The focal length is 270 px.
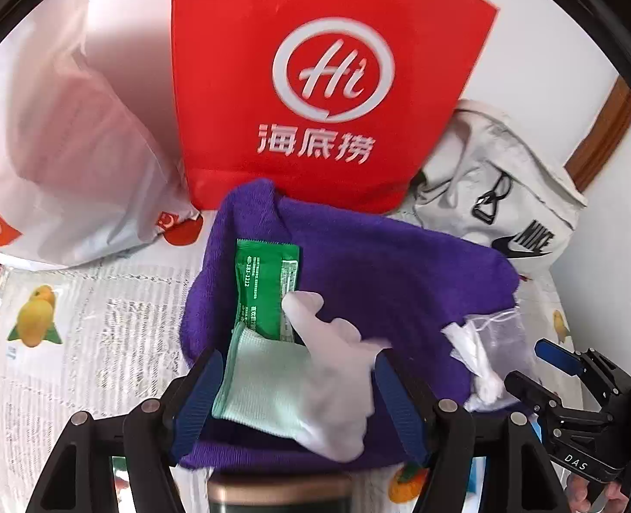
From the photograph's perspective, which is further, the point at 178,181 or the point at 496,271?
the point at 496,271

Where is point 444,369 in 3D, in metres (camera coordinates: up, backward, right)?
(-0.104, -0.216, 0.126)

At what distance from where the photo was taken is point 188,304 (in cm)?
17.0

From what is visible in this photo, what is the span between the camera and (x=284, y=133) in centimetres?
19.5

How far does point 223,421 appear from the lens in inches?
5.33

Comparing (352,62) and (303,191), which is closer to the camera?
(352,62)

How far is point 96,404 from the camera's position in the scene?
0.422ft

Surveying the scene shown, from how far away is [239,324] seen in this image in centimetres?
17.9

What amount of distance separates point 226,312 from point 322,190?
14.4 centimetres

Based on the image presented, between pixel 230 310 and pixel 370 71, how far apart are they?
20.5 centimetres

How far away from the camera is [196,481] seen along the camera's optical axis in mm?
123

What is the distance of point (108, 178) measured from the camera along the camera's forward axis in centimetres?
14.7

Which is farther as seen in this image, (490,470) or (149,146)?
(149,146)

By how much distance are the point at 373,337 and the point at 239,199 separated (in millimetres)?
166

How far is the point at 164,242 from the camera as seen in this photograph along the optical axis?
0.224 m

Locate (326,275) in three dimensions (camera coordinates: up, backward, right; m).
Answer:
(-0.017, -0.242, 0.010)

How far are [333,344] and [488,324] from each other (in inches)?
7.85

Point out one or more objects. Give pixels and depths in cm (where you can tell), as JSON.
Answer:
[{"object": "tablecloth", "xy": [87, 351], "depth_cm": 14.9}, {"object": "knotted white gauze strip", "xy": [472, 364], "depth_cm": 20.6}, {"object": "dark cylindrical lid", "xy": [278, 511], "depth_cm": 8.6}, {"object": "white plastic bag", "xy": [53, 156]}, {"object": "green packet", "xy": [265, 295], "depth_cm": 20.9}, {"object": "red Haidilao bag", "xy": [325, 91], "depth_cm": 16.7}]
